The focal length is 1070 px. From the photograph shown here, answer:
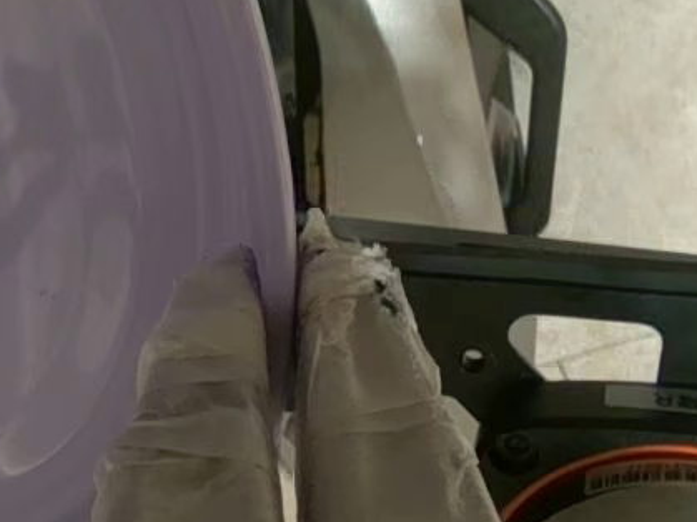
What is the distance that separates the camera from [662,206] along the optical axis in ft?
2.910

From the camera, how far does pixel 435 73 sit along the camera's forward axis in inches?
24.34

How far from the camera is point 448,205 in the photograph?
644 millimetres

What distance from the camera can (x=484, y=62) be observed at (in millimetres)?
655

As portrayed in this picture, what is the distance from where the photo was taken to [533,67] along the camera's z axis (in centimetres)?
67.0
